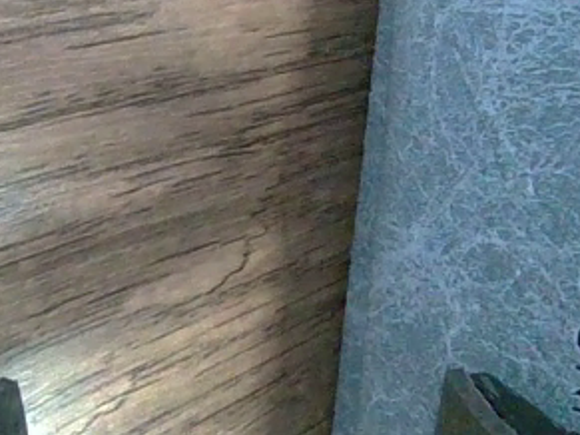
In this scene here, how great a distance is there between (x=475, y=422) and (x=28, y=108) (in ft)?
0.204

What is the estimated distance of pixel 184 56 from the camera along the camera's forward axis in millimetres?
108

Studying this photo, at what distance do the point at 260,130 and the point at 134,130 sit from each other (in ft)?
0.075

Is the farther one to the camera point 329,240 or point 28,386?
point 329,240

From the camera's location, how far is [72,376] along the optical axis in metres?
0.105

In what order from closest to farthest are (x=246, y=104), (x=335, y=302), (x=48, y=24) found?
(x=48, y=24) → (x=246, y=104) → (x=335, y=302)

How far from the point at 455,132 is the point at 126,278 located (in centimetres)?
4.9

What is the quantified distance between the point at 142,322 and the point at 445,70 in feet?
0.179

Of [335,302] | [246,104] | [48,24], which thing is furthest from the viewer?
[335,302]

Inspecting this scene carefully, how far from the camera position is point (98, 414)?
0.109m

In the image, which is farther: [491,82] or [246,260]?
[246,260]

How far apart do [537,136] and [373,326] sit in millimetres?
35

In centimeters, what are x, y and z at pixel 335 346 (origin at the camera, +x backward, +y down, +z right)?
(-14.2, 2.2, 0.8)

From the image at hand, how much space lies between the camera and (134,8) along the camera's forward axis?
101 mm

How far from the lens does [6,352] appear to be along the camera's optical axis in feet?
0.320

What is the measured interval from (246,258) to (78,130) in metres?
0.036

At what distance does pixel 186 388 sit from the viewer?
4.70 inches

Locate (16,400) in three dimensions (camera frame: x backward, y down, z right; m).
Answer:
(-0.094, 0.022, -0.033)

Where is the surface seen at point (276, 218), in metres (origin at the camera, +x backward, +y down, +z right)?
(-0.126, 0.000, -0.002)

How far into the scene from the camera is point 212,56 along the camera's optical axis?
111mm

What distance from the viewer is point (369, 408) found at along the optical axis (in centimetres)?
11.5

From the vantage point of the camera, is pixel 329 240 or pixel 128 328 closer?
pixel 128 328

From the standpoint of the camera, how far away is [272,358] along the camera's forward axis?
13.1 cm
